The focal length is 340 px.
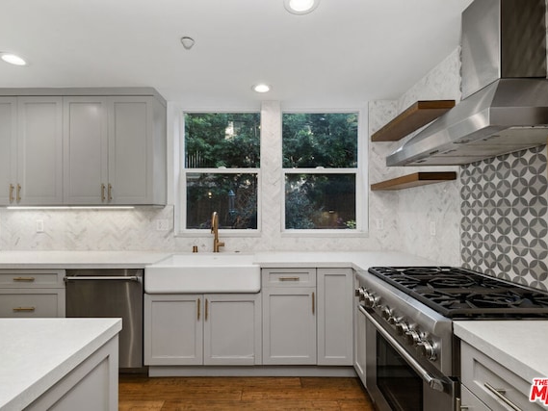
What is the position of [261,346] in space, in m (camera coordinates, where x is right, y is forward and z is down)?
(-0.10, 2.61, 1.10)

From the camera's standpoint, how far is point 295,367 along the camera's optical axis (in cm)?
267

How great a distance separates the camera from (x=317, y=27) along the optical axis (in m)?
1.97

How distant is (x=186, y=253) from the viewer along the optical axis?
3170 mm

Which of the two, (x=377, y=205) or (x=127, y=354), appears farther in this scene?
(x=377, y=205)

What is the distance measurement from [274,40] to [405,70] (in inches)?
43.3

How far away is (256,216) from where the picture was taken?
341cm

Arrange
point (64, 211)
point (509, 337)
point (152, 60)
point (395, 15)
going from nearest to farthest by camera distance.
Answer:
point (509, 337) < point (395, 15) < point (152, 60) < point (64, 211)

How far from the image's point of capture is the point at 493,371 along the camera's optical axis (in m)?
1.02

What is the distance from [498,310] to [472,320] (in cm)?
13

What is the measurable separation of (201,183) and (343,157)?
1.47 metres

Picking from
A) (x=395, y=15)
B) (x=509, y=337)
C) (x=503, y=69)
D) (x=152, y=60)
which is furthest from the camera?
(x=152, y=60)

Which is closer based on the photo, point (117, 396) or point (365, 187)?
point (117, 396)

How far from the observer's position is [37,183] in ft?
9.53

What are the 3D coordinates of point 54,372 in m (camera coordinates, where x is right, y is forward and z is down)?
(-0.51, 0.77, 0.39)

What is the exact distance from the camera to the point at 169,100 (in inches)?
127

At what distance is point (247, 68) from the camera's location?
2.53m

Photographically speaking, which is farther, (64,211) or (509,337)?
(64,211)

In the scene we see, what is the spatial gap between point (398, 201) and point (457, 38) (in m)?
1.54

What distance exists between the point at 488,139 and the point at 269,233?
85.0 inches

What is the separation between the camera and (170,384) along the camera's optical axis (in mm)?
2546

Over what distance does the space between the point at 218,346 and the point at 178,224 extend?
1278 mm

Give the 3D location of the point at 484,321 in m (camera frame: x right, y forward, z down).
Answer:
(0.76, 1.23, 0.42)
